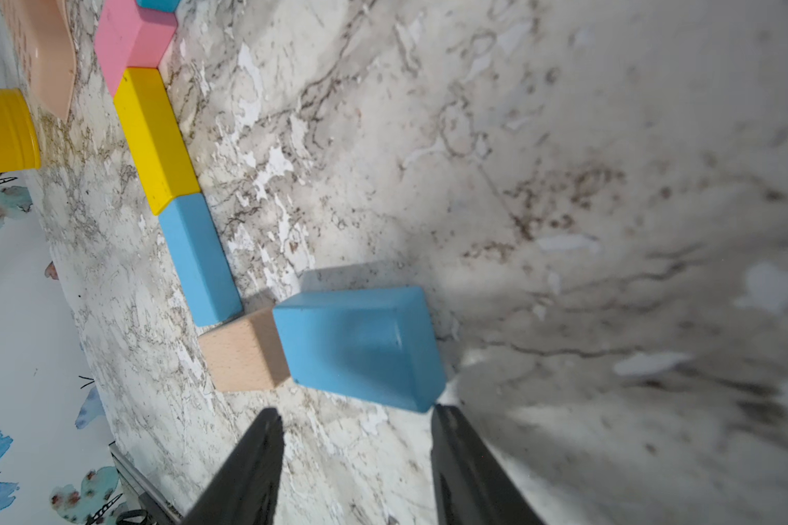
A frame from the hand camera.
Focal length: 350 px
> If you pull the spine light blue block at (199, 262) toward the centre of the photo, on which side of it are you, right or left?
Right.
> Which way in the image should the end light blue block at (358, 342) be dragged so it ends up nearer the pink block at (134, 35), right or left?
Left.
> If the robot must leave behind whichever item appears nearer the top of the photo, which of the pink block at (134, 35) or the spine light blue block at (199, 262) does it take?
The spine light blue block.
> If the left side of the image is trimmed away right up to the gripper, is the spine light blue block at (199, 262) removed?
Yes.
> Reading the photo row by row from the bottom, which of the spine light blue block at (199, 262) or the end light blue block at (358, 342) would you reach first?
The end light blue block.
